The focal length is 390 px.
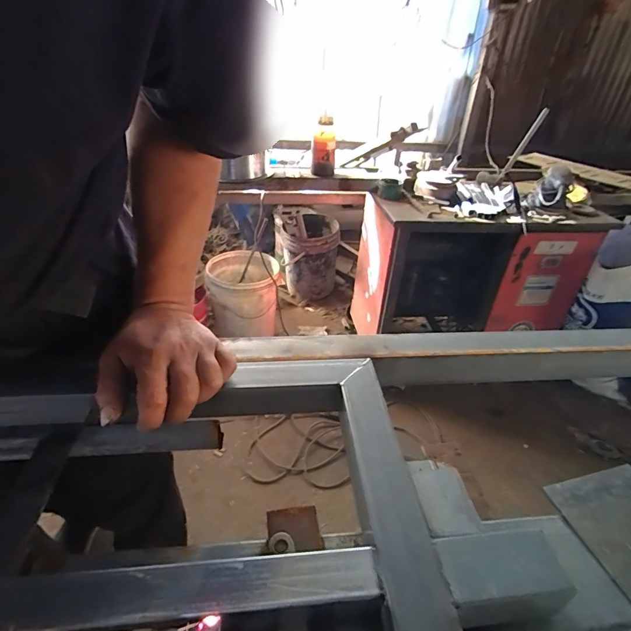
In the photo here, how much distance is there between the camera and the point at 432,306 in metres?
1.617

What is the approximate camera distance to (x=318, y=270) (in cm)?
198.0

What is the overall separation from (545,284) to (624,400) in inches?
23.41

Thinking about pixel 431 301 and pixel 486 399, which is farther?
pixel 431 301

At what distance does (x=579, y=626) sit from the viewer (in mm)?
263

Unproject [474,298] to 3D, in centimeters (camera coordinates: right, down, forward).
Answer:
(60.9, -6.4, 148.0)

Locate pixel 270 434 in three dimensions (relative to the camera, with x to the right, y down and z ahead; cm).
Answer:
(-15.2, 40.7, 131.8)

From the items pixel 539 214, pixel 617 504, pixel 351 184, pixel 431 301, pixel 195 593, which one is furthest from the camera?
pixel 431 301

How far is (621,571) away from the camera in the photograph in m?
0.288

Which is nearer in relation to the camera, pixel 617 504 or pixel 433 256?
pixel 617 504

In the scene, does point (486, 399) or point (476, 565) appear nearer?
point (476, 565)

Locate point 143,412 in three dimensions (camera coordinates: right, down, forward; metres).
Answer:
(-0.142, 0.080, 0.319)

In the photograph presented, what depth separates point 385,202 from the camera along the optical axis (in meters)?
1.348

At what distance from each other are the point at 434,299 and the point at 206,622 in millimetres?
1501

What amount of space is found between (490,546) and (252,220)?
7.424 ft

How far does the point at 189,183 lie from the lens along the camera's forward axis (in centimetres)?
38.4

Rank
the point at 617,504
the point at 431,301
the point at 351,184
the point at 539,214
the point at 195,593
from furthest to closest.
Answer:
the point at 431,301
the point at 351,184
the point at 539,214
the point at 617,504
the point at 195,593

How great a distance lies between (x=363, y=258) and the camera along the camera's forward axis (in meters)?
1.701

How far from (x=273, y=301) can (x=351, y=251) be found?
24.14 inches

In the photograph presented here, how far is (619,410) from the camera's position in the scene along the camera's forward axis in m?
1.473

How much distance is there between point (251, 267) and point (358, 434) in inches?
56.49

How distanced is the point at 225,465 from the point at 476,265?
43.80 inches

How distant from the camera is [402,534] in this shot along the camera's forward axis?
0.873 feet
